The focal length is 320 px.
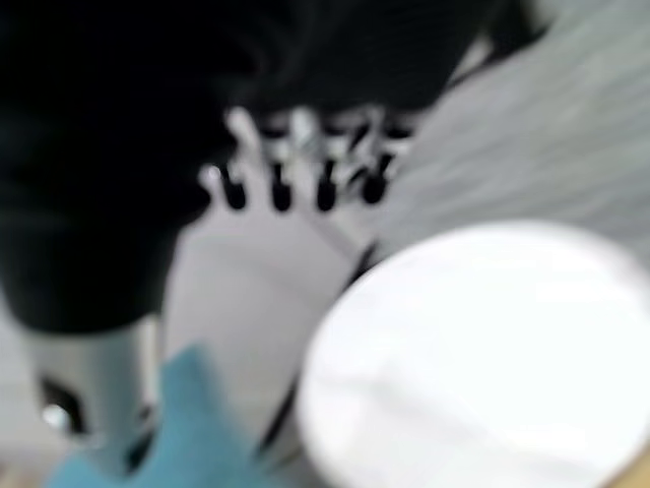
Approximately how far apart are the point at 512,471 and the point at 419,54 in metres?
0.29

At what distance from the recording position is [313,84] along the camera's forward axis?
72 millimetres

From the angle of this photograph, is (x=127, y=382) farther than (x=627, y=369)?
No

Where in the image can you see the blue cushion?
(192, 427)

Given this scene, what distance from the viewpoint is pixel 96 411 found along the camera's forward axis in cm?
6.5

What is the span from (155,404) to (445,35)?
103 mm

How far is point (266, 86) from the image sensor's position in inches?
2.55

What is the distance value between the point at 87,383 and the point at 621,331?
1.057ft

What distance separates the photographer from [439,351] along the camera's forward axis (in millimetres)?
298

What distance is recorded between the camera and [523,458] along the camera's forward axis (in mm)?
235

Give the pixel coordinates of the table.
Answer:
[488, 346]

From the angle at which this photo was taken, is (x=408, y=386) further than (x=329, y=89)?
Yes

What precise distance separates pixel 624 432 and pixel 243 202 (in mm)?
289

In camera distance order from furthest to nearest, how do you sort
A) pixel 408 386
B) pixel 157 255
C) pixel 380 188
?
1. pixel 408 386
2. pixel 380 188
3. pixel 157 255

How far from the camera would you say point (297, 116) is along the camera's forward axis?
115 millimetres

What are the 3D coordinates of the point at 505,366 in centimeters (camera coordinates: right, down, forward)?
(16.1, 8.8, 26.5)

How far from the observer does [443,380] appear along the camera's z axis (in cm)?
28.7

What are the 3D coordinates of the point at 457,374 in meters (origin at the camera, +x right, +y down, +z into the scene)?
(0.130, 0.101, 0.282)

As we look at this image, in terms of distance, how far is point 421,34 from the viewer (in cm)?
6.5
